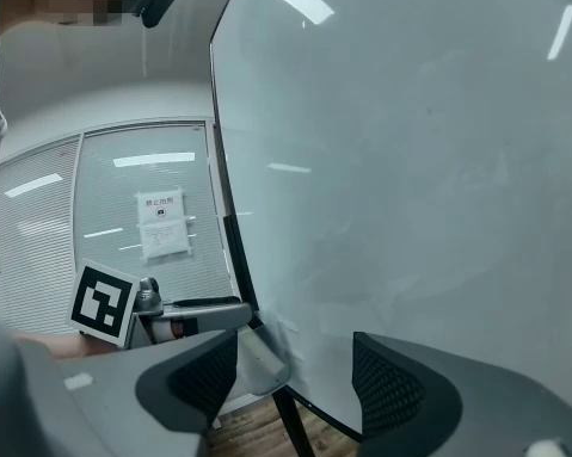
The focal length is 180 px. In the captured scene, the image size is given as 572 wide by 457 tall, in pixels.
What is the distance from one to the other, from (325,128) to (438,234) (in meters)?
0.107

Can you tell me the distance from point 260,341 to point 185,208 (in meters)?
1.263

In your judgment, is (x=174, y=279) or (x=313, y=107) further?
(x=174, y=279)

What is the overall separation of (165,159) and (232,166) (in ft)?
4.356

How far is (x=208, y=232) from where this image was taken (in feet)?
4.105

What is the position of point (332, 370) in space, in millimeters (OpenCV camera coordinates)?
(48, 146, 149)

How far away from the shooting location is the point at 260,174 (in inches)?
8.60

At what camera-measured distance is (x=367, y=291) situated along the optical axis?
0.115 metres

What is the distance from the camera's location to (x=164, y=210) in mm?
1131

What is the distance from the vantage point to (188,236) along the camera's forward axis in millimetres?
1173

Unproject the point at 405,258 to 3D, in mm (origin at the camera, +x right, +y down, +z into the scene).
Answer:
(69, 16, 92)

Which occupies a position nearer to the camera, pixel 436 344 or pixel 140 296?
pixel 436 344

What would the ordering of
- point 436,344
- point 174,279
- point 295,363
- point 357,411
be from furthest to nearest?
point 174,279 → point 295,363 → point 357,411 → point 436,344

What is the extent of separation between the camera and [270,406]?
3.217 feet

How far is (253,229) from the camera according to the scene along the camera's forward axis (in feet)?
0.830

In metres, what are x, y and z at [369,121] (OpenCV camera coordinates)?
(0.051, -0.069, 0.101)

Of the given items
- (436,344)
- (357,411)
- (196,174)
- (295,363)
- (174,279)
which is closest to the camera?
(436,344)

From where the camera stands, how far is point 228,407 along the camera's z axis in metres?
0.966

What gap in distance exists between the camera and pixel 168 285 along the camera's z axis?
1043 millimetres

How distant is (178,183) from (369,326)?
1.466 meters

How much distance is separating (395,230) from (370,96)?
0.284 feet

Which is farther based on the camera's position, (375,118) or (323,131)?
(323,131)

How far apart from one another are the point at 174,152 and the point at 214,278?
1030 mm
